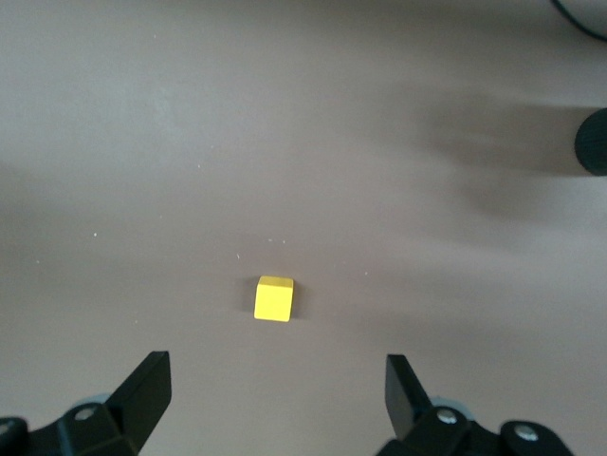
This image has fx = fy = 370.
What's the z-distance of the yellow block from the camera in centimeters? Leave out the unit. 50.0
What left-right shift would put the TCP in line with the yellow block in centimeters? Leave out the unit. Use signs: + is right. -2.7
